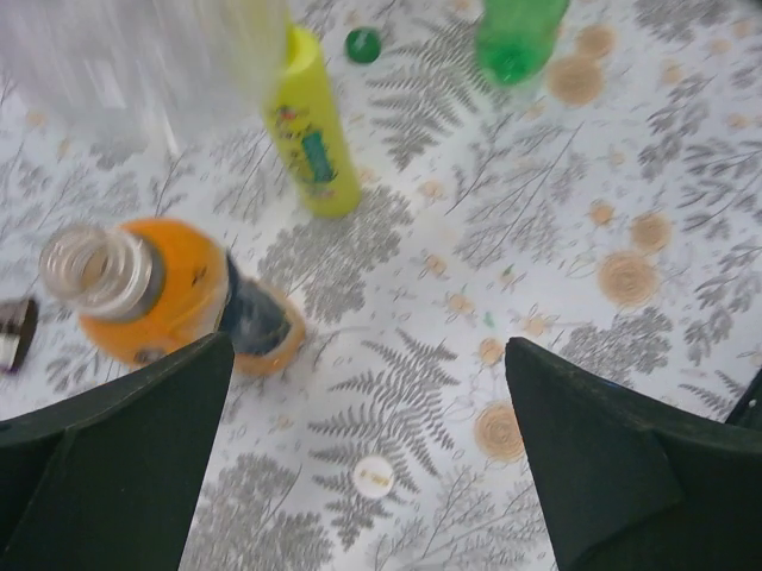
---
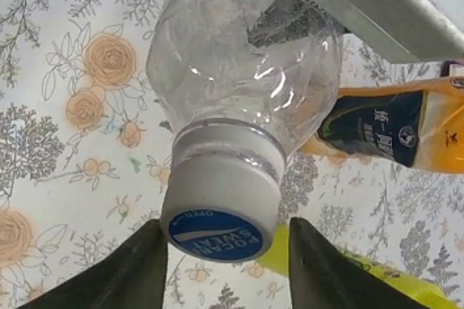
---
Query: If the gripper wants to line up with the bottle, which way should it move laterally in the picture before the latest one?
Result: right
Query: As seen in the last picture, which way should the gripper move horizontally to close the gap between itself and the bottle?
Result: right
